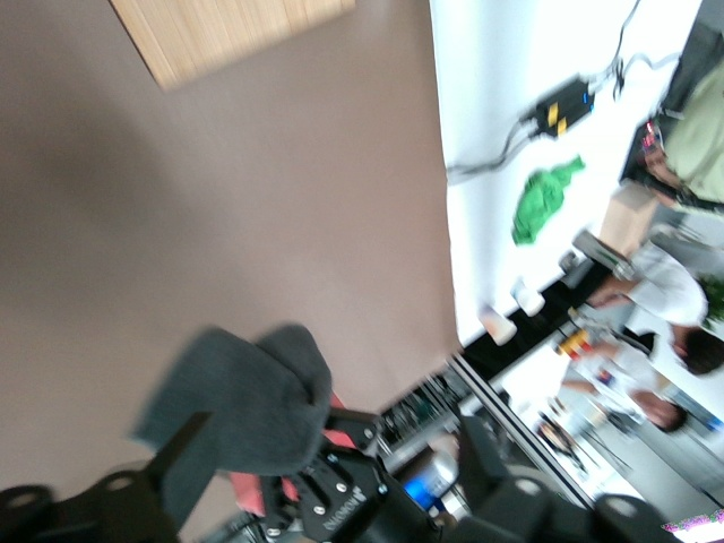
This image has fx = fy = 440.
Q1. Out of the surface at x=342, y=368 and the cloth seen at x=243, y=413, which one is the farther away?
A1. surface at x=342, y=368

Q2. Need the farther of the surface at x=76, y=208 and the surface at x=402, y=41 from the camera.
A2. surface at x=402, y=41

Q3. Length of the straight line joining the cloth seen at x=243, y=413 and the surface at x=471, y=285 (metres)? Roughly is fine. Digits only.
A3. 0.97

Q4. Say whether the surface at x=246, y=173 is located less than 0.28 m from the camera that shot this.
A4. No.

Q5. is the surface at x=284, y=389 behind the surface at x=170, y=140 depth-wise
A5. No.

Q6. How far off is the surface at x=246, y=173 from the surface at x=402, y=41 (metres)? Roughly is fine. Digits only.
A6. 0.27

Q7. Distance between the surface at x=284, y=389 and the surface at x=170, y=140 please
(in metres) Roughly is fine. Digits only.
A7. 0.36

